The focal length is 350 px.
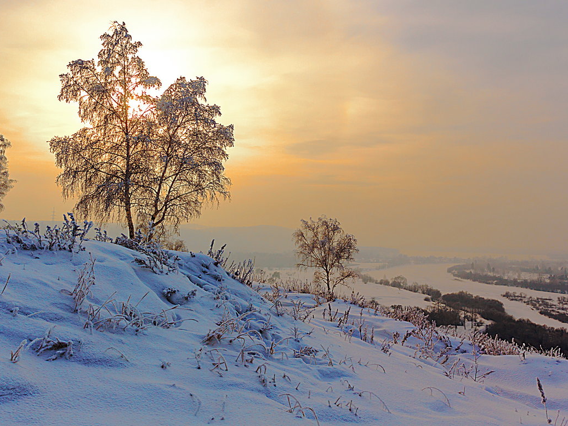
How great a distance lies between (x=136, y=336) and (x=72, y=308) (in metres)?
0.59

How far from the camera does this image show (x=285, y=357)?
12.0 ft

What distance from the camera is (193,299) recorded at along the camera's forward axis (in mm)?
4599

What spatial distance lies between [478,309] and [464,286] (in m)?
30.7

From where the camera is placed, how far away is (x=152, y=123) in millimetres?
19621

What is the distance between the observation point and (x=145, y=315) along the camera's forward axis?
3391 mm

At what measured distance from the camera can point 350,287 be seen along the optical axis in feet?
93.6

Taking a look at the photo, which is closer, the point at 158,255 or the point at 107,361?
the point at 107,361

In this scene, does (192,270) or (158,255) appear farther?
(192,270)

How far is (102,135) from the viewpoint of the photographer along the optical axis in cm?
1978

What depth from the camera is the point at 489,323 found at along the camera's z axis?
23.2 metres

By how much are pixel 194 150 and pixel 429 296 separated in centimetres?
2957

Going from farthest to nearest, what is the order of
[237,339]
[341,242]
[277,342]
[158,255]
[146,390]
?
[341,242] → [158,255] → [277,342] → [237,339] → [146,390]

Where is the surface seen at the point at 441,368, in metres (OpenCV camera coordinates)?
(2.33, 2.31, 5.18)

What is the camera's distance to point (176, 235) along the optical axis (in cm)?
2028

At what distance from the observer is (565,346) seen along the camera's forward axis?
54.3ft

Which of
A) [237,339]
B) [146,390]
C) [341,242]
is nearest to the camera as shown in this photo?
[146,390]

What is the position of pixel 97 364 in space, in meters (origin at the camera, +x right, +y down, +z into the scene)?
(-1.27, 1.03, 2.39)

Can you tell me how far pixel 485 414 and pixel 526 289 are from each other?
6927cm

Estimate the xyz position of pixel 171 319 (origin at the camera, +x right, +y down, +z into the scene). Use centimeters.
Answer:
(-116, 109, 360)

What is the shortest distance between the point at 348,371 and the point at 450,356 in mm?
4517

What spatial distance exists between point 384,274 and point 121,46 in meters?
67.6

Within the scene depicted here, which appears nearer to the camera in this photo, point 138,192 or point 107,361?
point 107,361
